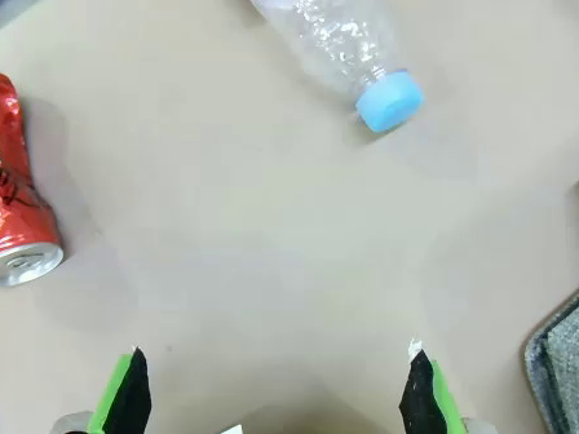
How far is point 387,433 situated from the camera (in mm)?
223

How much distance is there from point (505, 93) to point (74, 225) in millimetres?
261

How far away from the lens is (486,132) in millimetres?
244

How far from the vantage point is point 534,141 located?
24.2cm

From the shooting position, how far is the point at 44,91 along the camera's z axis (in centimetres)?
26.8

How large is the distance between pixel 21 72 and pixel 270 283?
0.220 meters

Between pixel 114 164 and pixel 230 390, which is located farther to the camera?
pixel 114 164

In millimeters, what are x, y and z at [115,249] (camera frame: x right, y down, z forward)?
(-96, 17, 247)

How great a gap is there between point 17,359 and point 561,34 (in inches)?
15.64

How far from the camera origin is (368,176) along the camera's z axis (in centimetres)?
24.4

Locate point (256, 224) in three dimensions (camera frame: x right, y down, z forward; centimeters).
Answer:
(-1.7, 0.4, 24.4)

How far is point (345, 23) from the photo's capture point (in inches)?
9.55

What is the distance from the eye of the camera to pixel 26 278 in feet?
0.801

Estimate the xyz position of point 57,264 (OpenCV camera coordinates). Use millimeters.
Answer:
(-132, 26, 245)

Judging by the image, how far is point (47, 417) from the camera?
233 millimetres

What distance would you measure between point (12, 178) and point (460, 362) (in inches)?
10.15

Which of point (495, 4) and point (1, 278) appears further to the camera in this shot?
point (495, 4)

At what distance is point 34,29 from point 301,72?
19.3cm

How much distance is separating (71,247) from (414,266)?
7.48 inches

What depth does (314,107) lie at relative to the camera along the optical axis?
0.827ft
